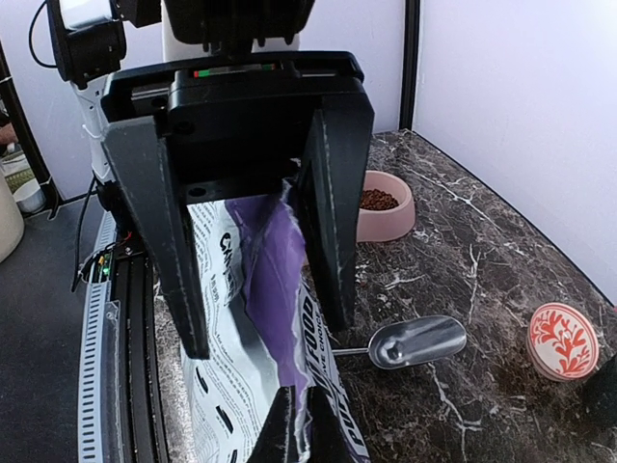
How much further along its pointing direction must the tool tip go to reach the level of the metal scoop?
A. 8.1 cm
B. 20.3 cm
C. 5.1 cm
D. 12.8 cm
B

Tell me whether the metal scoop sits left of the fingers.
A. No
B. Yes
A

